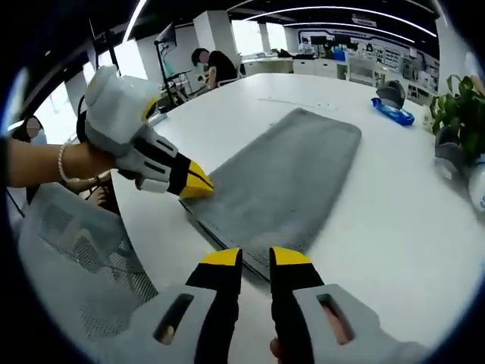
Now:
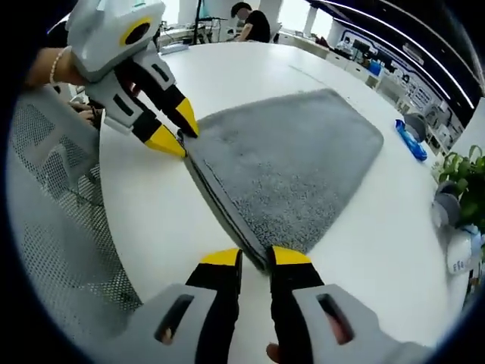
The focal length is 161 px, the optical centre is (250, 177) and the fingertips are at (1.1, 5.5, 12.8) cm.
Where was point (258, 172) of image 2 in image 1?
[249, 217]
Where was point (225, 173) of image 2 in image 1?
[223, 224]
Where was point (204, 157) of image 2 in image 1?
[205, 216]
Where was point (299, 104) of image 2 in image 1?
[273, 138]
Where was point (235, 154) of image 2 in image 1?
[228, 207]
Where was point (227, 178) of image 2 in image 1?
[225, 227]
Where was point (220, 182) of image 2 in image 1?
[222, 232]
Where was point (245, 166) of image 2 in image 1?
[238, 215]
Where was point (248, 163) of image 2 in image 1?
[239, 212]
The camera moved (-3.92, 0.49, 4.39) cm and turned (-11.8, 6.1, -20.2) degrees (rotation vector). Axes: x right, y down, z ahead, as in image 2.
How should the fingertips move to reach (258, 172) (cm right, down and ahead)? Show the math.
In image 1: (249, 217)
Lens distortion: small
With the camera's turn undone = (249, 217) rotated by (11.8, -6.1, 20.2) degrees = (225, 178)
Parallax in x = 225 - 258 = -33 px
Pixels from centre = 225 - 250 = -25 px
Depth = (focal length · move right - pixels from centre · move ahead) / parallax = (161 · (-3.92) - (-25) · 4.39) / (-33) = (-631.12 - (-109.75)) / (-33) = -521.37 / (-33) = 15.8 cm
Right of the camera = (x - centre x) · depth / focal length = (258 - 250) · 15.8 / 161 = 0.8 cm
Down from the camera = (y - centre y) · depth / focal length = (172 - 177) · 15.8 / 161 = -0.5 cm
Offset = (right, down, depth) - fingertips = (0.8, -0.5, 15.8) - (1.1, 5.5, 12.8) = (-0.3, -6.0, 3.0) cm
Is that point where the fingertips would close? no
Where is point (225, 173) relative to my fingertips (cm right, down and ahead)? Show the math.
In image 1: (223, 224)
Lens distortion: small
With the camera's turn undone = (223, 224) rotated by (11.8, -6.1, 20.2) degrees = (198, 176)
Parallax in x = 198 - 225 = -27 px
Pixels from centre = 198 - 250 = -52 px
Depth = (focal length · move right - pixels from centre · move ahead) / parallax = (161 · (-3.92) - (-52) · 4.39) / (-27) = (-631.12 - (-228.28)) / (-27) = -402.84 / (-27) = 14.9 cm
Right of the camera = (x - centre x) · depth / focal length = (225 - 250) · 14.9 / 161 = -2.3 cm
Down from the camera = (y - centre y) · depth / focal length = (173 - 177) · 14.9 / 161 = -0.4 cm
Offset = (right, down, depth) - fingertips = (-2.3, -0.4, 14.9) - (1.1, 5.5, 12.8) = (-3.4, -5.9, 2.1) cm
Is that point where the fingertips would close? no
